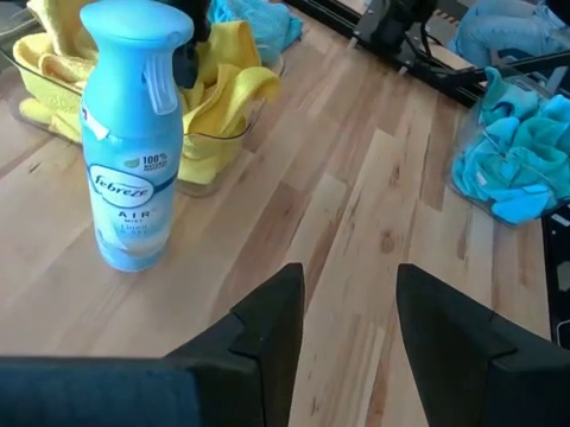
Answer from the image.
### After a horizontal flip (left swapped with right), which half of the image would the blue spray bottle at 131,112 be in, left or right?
right

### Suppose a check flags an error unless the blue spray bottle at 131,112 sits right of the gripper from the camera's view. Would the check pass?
no

